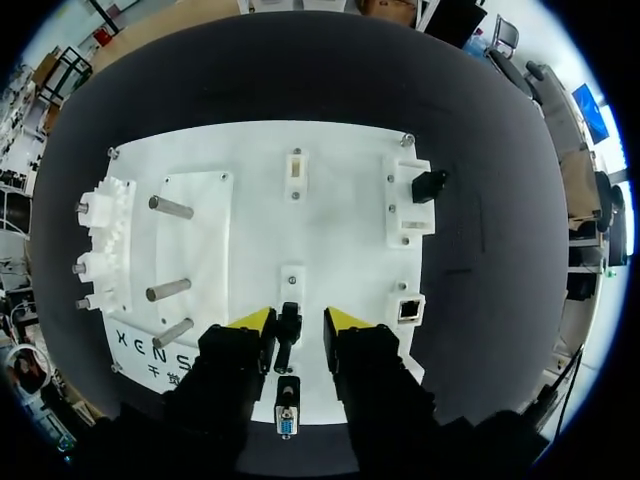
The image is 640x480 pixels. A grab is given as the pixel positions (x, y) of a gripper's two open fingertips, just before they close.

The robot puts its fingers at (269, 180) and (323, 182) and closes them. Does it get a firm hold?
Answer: Yes

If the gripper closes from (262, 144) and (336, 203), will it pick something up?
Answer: Yes

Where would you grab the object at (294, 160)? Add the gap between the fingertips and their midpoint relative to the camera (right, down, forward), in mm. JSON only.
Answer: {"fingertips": [[271, 174], [323, 176]], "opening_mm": 35, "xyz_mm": [-8, -39, 138]}

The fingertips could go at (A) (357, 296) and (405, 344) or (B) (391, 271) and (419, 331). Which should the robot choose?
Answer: B

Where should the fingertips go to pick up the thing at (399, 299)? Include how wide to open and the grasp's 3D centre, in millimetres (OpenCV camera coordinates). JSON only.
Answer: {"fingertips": [[372, 310], [426, 303]], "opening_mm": 44, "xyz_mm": [65, 52, 133]}

